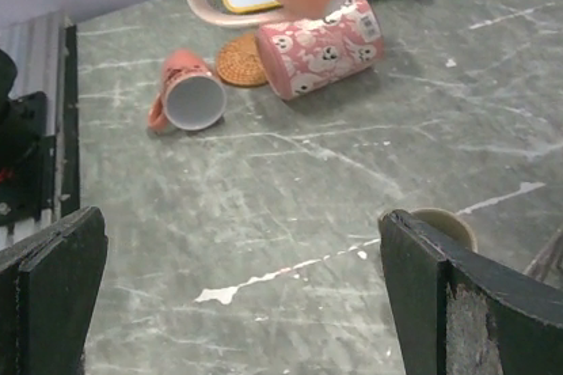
Prompt: If the photo were rotated 90 degrees counterclockwise, would the coral mug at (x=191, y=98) appear below or above the mauve cup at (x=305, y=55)?
Response: below

Prompt: Sweeping your eyes across this photo in one direction, from which side, left or right, should you start so that the coral mug is seen before the mauve cup?
Response: left

